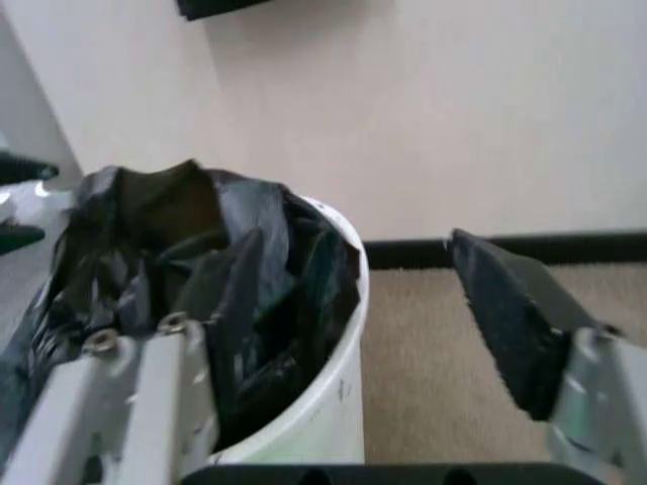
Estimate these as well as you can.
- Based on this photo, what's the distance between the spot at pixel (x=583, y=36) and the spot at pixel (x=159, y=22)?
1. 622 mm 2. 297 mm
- 1.
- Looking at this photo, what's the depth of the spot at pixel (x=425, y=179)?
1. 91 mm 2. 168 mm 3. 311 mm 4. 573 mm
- 4.
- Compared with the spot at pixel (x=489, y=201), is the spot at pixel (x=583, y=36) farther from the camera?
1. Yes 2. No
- 2.
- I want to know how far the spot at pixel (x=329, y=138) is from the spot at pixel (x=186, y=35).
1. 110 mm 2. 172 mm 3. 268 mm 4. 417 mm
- 3.
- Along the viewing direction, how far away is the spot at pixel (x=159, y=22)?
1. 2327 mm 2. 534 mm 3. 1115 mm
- 2.
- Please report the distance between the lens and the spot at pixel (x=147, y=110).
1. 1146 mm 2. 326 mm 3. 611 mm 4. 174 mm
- 3.
